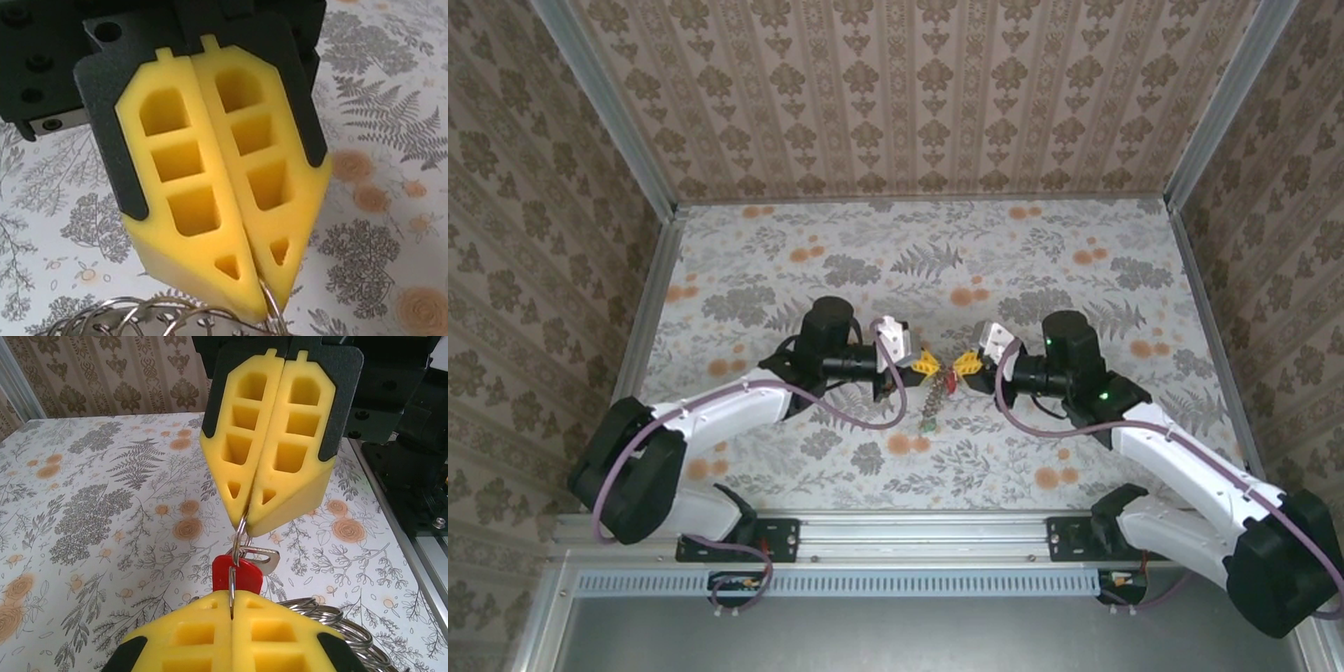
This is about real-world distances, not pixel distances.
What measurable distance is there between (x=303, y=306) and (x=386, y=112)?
23.4cm

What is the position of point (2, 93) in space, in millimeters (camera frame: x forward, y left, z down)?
(139, 58, -19)

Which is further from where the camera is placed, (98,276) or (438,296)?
(98,276)

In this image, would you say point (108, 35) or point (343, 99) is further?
point (343, 99)

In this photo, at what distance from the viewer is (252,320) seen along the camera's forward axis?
11.5 cm

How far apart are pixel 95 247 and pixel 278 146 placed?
271mm

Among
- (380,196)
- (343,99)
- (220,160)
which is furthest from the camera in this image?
(343,99)

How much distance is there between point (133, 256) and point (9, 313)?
8.5 centimetres

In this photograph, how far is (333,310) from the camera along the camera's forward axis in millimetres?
306

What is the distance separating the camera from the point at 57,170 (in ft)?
1.383

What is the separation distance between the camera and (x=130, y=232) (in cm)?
10.8

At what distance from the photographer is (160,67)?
0.115m

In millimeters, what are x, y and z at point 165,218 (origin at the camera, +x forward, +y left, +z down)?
(109, 13, 11)

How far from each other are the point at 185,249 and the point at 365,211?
286 millimetres

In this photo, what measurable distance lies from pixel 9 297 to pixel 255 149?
10.70 inches

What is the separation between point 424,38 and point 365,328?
399mm

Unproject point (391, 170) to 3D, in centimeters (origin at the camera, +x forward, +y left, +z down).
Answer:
(40.1, -14.2, 0.2)

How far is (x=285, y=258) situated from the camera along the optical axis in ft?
0.366

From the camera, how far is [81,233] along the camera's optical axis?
369mm

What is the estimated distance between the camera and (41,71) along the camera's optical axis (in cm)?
13.7

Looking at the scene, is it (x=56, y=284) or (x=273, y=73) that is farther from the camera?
(x=56, y=284)

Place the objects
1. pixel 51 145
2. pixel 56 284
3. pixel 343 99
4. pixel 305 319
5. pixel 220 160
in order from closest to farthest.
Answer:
pixel 220 160, pixel 305 319, pixel 56 284, pixel 51 145, pixel 343 99

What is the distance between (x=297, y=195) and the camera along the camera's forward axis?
0.373 feet
